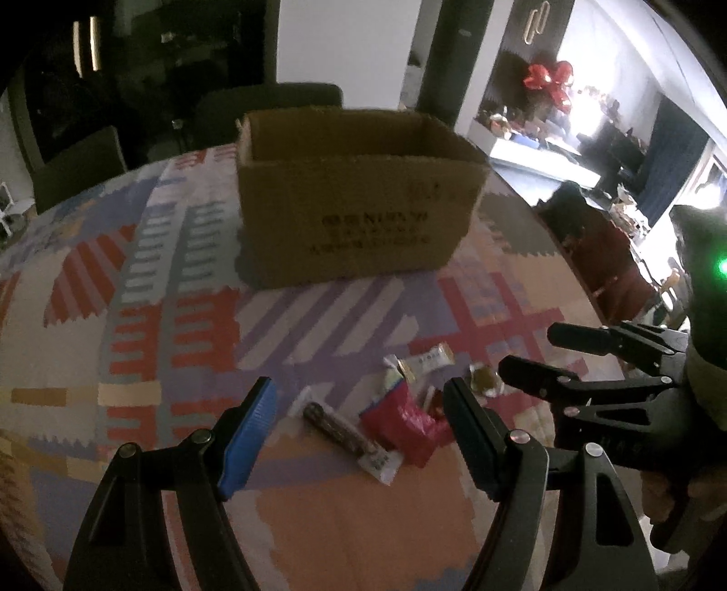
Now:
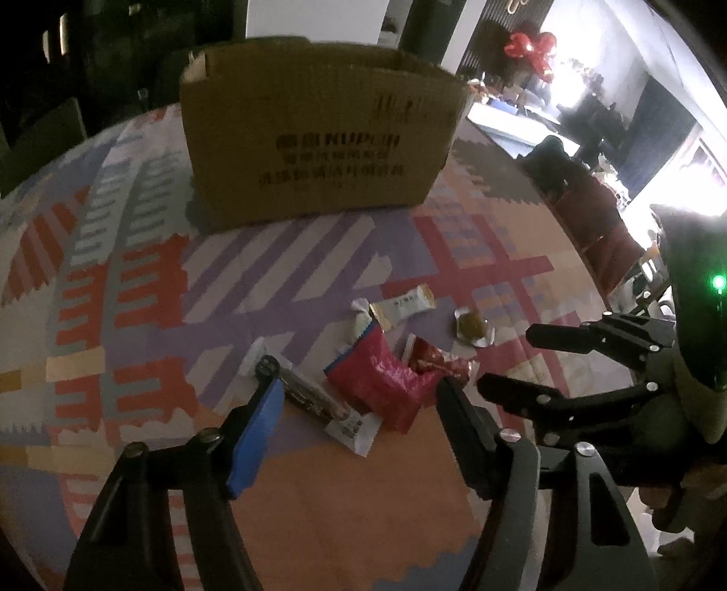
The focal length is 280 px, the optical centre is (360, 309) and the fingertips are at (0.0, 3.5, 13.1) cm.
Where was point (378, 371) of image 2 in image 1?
[403, 418]
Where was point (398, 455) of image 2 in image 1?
[416, 485]
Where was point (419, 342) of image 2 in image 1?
[437, 393]
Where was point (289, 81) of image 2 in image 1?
[334, 170]
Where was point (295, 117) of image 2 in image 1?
[338, 201]
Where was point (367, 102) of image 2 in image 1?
[400, 187]
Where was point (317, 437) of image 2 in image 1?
[350, 468]
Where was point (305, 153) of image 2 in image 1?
[346, 229]
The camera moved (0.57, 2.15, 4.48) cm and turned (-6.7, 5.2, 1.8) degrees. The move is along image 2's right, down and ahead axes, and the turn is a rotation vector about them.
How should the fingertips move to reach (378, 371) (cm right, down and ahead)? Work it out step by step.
Same point in image 1: (403, 418)
Lens distortion: small
Corrected for the turn = (403, 418) rotated by (6.7, -5.2, -1.8) degrees = (379, 380)
Shift in y = 380 - 371 = 9 px, too small to triangulate
Estimated depth ≈ 17.5 cm
Right of the camera = (x - centre x) * depth / focal length = (378 - 360) * 17.5 / 280 = 1.1 cm
Down from the camera = (y - centre y) * depth / focal length = (371 - 309) * 17.5 / 280 = 3.9 cm
Offset = (right, down, depth) - fingertips = (1.1, 3.9, 17.5) - (0.0, 3.5, 13.1) = (1.1, 0.4, 4.4) cm
Between the fingers? no
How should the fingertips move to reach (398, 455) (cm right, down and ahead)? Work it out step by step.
Same point in image 1: (416, 485)
Lens distortion: too large to triangulate
Estimated depth ≈ 18.6 cm
Right of the camera ≈ 2.9 cm
Down from the camera ≈ 10.9 cm
Offset = (right, down, depth) - fingertips = (2.9, 10.9, 18.6) - (0.0, 3.5, 13.1) = (2.9, 7.4, 5.5) cm
Between the fingers? no
